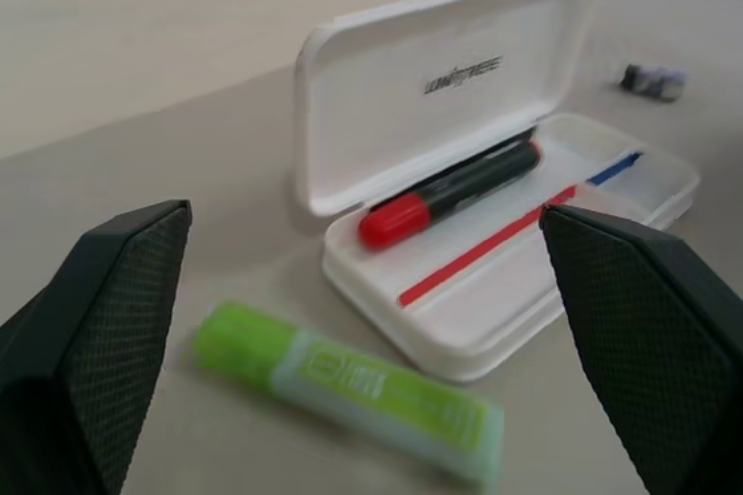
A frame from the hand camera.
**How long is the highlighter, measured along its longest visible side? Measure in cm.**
10.8 cm.

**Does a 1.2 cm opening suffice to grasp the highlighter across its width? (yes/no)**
No.

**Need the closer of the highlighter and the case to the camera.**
The highlighter.

